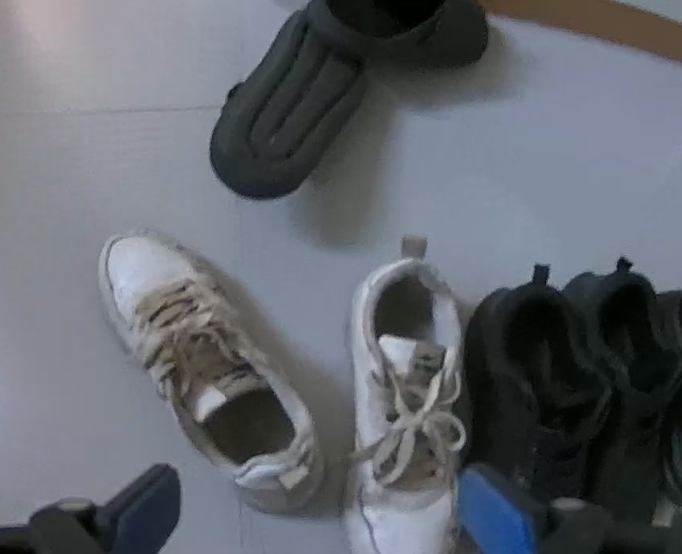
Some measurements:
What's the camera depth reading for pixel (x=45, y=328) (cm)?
About 51.5 cm.
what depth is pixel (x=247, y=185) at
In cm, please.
About 49.5 cm.
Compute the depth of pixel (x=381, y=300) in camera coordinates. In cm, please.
About 52.3 cm.
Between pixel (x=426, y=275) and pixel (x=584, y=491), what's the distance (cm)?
About 25.1 cm.
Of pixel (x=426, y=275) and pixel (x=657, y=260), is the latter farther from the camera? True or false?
True.
